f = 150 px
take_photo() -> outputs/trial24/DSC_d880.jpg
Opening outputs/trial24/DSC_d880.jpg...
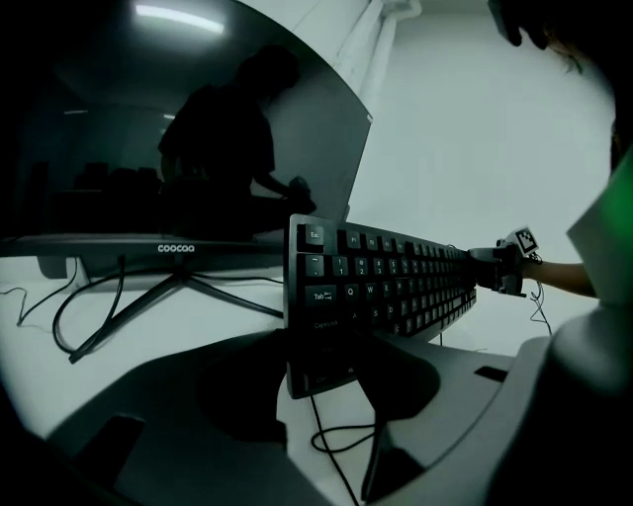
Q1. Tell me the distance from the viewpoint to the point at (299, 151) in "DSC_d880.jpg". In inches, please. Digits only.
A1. 8.2

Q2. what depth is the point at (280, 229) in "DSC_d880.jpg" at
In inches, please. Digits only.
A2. 9.6

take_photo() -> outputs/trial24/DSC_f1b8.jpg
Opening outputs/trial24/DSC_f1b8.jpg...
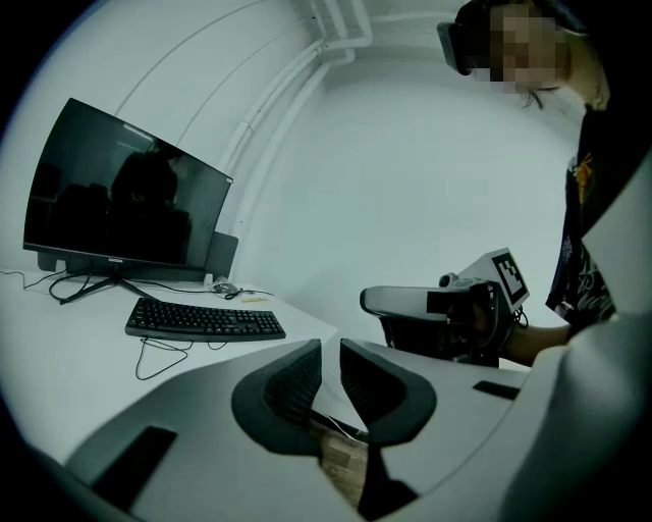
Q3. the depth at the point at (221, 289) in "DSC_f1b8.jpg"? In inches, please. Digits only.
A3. 24.1

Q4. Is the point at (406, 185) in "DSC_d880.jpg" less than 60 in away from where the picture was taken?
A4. yes

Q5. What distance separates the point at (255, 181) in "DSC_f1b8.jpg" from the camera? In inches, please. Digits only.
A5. 29.4

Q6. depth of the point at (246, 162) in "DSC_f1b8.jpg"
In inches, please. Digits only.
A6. 28.5

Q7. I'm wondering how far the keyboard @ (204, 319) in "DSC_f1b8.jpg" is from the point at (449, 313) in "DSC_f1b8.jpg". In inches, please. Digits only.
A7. 20.4

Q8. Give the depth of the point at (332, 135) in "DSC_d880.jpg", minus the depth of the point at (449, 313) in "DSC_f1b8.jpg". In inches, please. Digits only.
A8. 4.9

